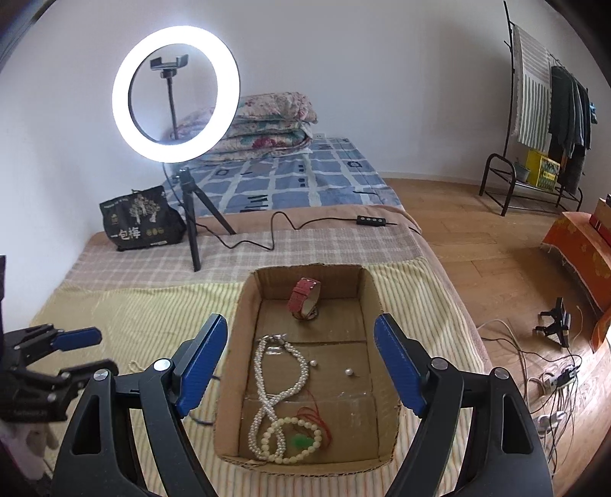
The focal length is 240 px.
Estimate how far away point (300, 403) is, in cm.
23.2
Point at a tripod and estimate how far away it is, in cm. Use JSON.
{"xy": [191, 189], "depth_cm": 41.6}
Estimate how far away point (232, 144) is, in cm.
103.1
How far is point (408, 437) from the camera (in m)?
0.186
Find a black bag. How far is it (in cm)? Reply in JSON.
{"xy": [141, 220], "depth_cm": 47.8}
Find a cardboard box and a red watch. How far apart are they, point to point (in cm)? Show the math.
Cardboard box: at (359, 406), depth ≈ 22.1 cm
Red watch: at (304, 297), depth ≈ 29.3 cm
Difference across the image ≈ 13.3 cm
Depth difference = 29.3 − 22.1 = 7.2 cm
Straight-line distance = √(difference across the image² + depth difference²) = √(13.3² + 7.2²) = 15.1 cm
